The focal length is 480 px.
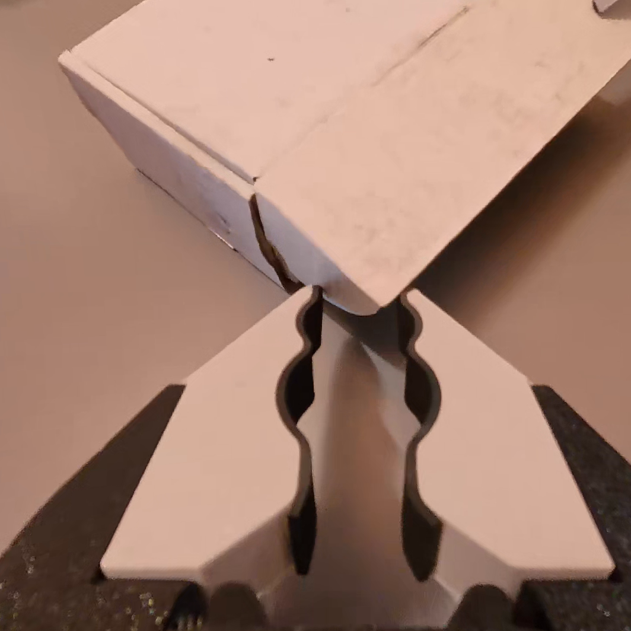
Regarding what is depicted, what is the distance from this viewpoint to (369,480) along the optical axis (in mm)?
152

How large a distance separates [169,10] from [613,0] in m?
0.156

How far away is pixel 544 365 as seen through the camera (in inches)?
6.23

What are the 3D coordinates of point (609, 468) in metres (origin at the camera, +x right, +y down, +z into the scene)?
(0.048, 0.025, 0.072)

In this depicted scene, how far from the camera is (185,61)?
17.2 cm

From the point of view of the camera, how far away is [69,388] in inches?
7.34

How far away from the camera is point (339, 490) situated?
152 mm

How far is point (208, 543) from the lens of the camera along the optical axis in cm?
6.7

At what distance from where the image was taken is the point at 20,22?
0.990 feet

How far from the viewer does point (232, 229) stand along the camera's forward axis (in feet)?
0.597

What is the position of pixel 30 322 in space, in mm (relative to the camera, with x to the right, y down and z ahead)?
(-112, 4, 204)

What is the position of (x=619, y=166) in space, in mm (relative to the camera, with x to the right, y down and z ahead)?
(127, -61, 190)

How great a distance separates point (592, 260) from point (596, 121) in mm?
72

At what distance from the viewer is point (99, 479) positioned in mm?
78
